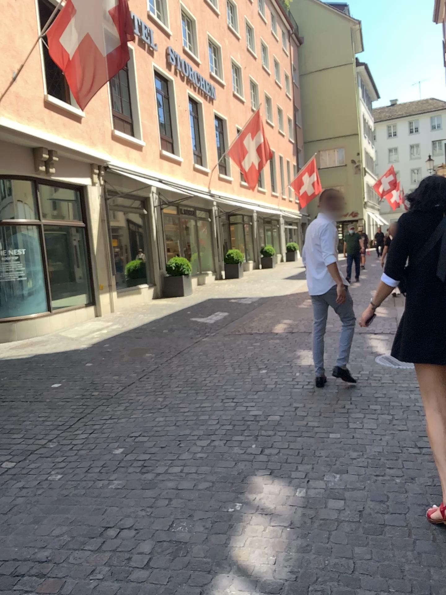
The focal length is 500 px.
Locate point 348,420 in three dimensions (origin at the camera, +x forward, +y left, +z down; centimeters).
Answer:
(365, -91, 92)

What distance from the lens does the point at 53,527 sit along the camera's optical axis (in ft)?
8.33

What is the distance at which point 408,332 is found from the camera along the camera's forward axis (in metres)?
2.41

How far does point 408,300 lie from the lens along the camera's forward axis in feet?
7.93

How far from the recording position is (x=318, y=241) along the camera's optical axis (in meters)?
4.27

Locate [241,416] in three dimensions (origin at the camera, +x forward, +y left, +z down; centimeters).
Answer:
(392, -14, 95)

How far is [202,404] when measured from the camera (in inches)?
169

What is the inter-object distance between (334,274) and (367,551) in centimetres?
259

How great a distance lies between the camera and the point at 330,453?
312 centimetres

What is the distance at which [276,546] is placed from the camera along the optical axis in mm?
2203

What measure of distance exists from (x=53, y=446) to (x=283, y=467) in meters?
1.77

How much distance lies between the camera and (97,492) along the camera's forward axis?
286cm

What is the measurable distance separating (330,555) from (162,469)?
49.3 inches

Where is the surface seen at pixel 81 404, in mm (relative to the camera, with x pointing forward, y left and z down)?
(4672, 1339, 1019)

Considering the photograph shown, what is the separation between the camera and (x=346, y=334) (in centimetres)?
438

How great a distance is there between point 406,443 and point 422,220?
5.04ft

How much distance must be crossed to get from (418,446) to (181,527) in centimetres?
163
